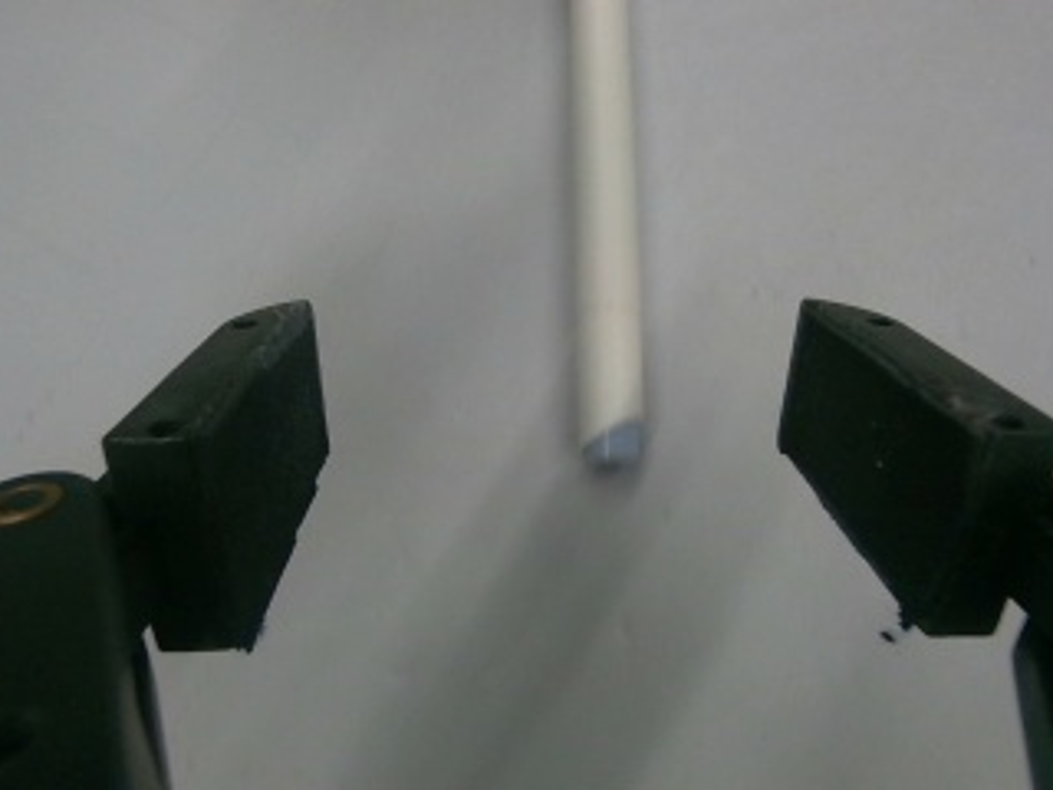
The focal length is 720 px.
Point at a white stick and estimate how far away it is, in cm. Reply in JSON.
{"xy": [607, 189], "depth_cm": 15.0}
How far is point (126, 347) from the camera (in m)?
0.156
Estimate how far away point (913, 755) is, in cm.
13.3
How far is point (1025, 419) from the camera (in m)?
0.074
